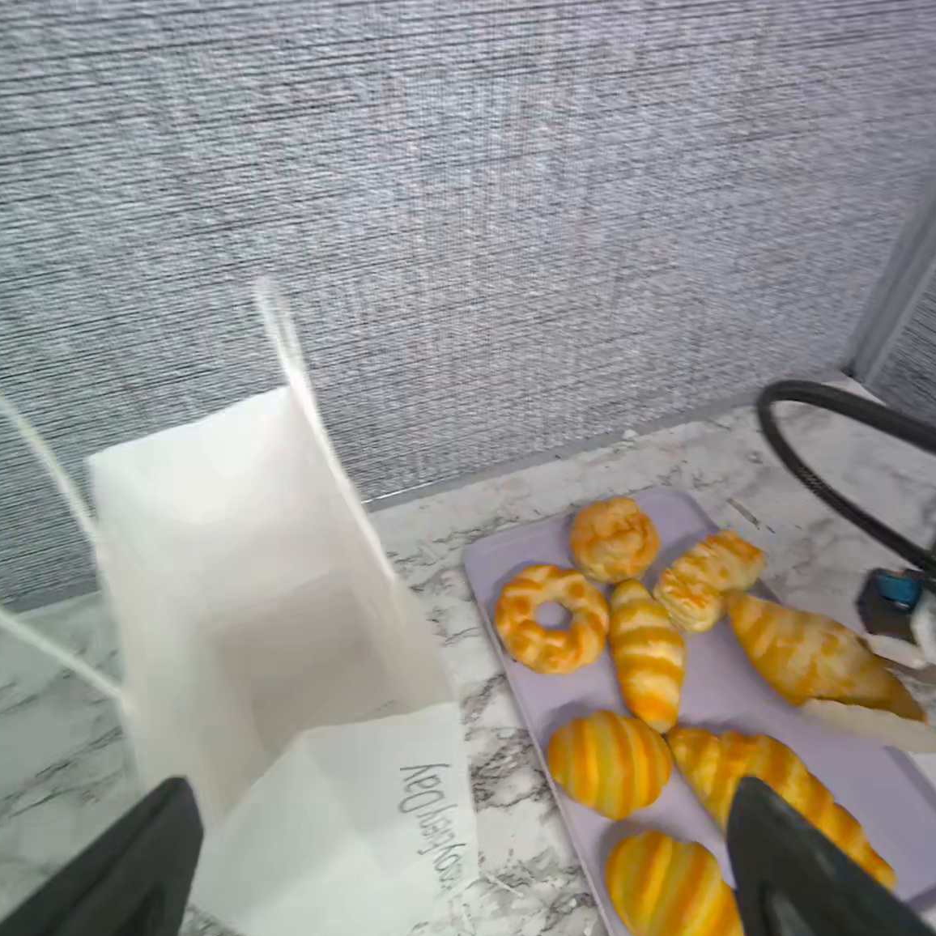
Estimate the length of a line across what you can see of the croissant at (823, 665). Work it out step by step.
True span ~ 5.7 cm
Edges: (814, 699), (836, 621)
Span in the image = sqrt((836 - 814)**2 + (699 - 621)**2) = 81 px
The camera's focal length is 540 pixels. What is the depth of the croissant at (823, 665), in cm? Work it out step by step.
Distance from the camera = focal length * true span / span in the image = 540 * 5.7 / 81 = 38.0 cm
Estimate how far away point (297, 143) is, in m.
0.416
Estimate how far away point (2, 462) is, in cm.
49.4
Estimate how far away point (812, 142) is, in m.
0.562
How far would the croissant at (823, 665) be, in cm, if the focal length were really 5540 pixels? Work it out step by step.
Distance from the camera = focal length * true span / span in the image = 5540 * 5.7 / 81 = 389.9 cm
